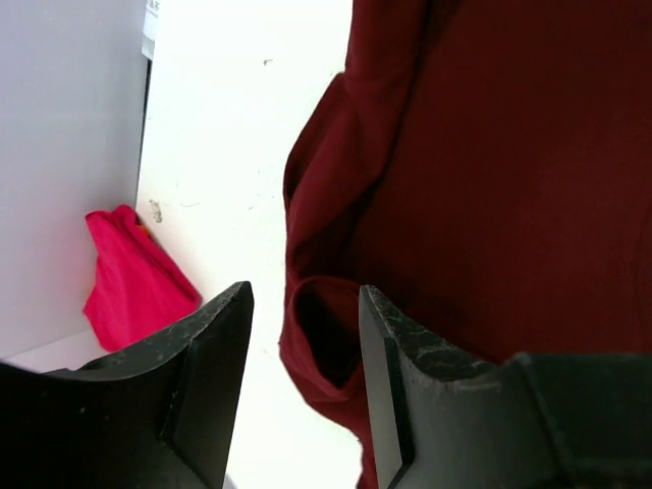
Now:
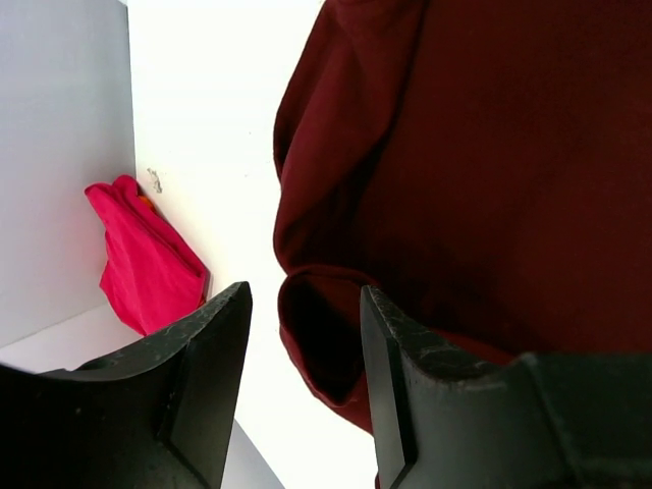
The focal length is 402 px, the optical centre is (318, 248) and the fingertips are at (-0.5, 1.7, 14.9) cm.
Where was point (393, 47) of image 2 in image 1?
[388, 112]
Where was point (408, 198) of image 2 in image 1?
[395, 229]
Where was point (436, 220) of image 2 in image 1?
[418, 248]
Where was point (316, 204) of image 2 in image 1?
[321, 229]
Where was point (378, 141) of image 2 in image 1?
[372, 183]
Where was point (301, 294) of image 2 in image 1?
[308, 301]
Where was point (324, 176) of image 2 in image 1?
[330, 207]
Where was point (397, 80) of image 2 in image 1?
[390, 137]
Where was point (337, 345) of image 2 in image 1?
[335, 348]
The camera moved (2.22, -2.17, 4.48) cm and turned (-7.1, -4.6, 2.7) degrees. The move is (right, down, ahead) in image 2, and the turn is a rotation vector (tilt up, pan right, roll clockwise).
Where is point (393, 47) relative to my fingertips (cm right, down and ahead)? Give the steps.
Match in image 1: (388, 112)
Lens distortion: small
Without the rotation = (388, 112) rotated by (7.1, 4.6, -2.7) degrees = (418, 46)
Disparity in x = 418 - 393 = 25 px
Pixels from centre = 418 - 318 = 100 px
Depth = (focal length * move right - pixels from centre * move ahead) / disparity = (402 * 2.22 - 100 * 4.48) / 25 = (892.44 - 448) / 25 = 444.44 / 25 = 17.8 cm
Right of the camera = (x - centre x) * depth / focal length = (393 - 318) * 17.8 / 402 = 3.3 cm
Down from the camera = (y - centre y) * depth / focal length = (47 - 248) * 17.8 / 402 = -8.9 cm
Offset = (right, down, depth) - fingertips = (3.3, -8.9, 17.8) - (-0.5, 1.7, 14.9) = (3.8, -10.6, 2.9) cm
Between the fingers? no
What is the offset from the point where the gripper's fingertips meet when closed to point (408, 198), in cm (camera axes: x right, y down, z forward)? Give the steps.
Match in image 1: (395, 229)
Lens distortion: small
Without the rotation = (395, 229) rotated by (7.1, 4.6, -2.7) degrees = (428, 173)
Disparity in y = 173 - 198 = -25 px
Pixels from centre = 173 - 248 = -75 px
Depth = (focal length * move down - pixels from centre * move ahead) / disparity = (402 * (-2.17) - (-75) * 4.48) / (-25) = (-872.34 - (-336)) / (-25) = -536.34 / (-25) = 21.5 cm
Right of the camera = (x - centre x) * depth / focal length = (408 - 318) * 21.5 / 402 = 4.8 cm
Down from the camera = (y - centre y) * depth / focal length = (198 - 248) * 21.5 / 402 = -2.7 cm
Offset = (right, down, depth) - fingertips = (4.8, -2.7, 21.5) - (-0.5, 1.7, 14.9) = (5.3, -4.4, 6.6) cm
Between the fingers? no
